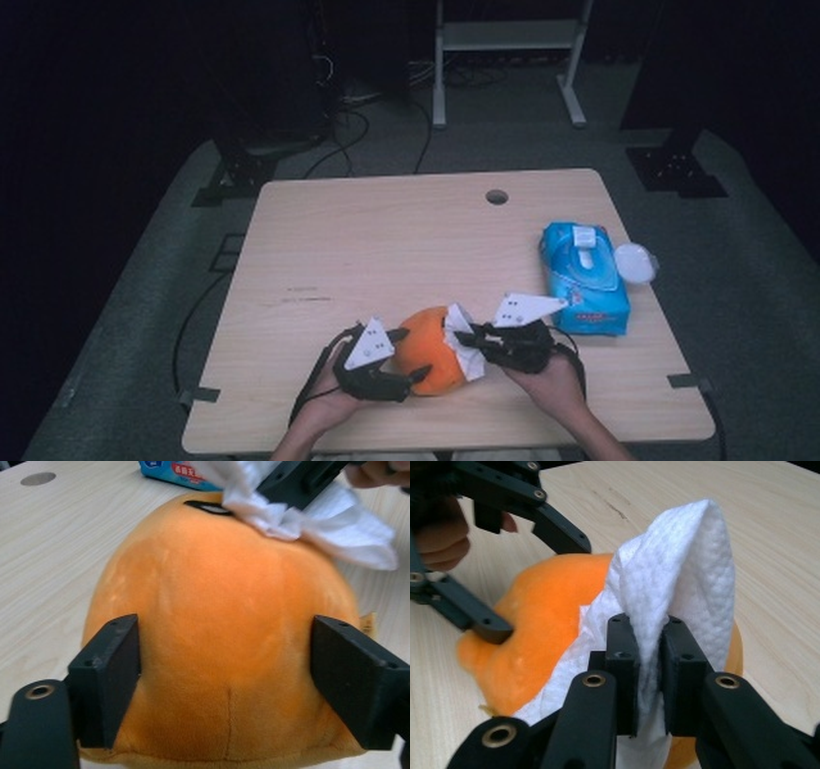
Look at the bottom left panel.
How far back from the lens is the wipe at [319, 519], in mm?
122 mm.
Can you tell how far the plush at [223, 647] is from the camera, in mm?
88 mm.
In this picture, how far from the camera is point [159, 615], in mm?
90 mm.
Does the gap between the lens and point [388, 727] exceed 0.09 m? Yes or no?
No.
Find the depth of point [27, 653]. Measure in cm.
18.8 cm.
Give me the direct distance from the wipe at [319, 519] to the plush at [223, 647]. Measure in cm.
7.7 cm.
